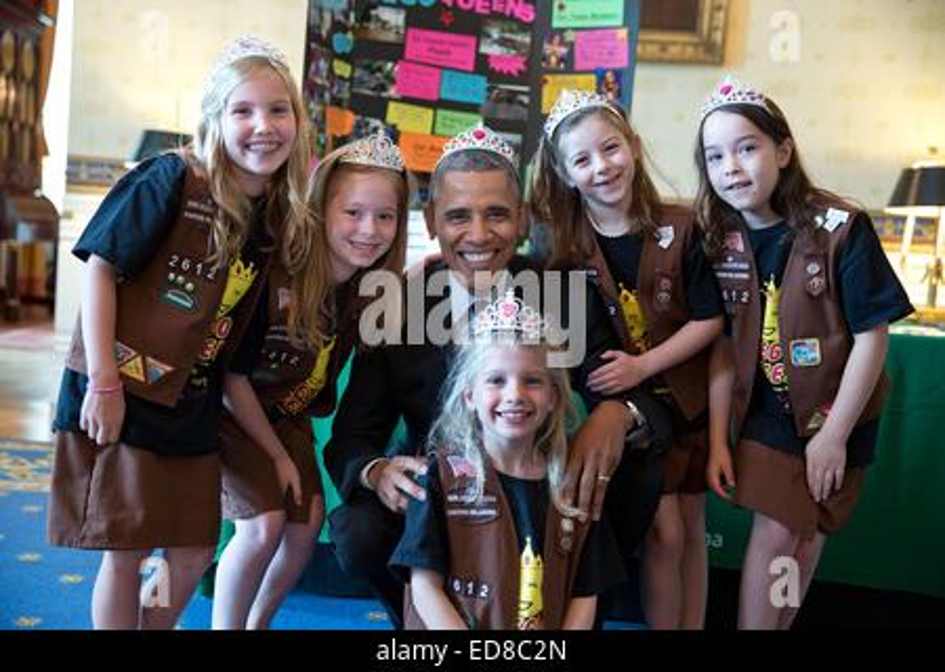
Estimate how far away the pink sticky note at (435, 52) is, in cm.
335.2
